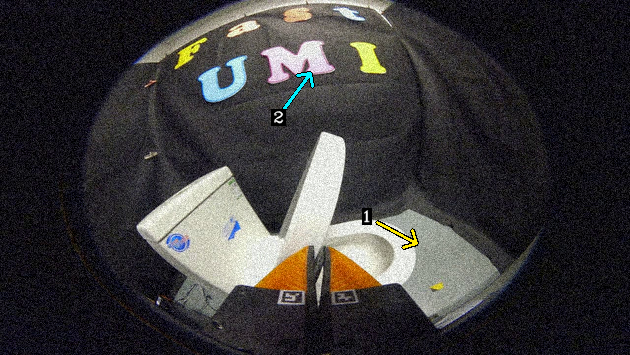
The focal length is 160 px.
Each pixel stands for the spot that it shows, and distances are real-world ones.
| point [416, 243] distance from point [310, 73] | 44 in |
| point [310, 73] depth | 25 in |
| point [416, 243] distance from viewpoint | 26 in |
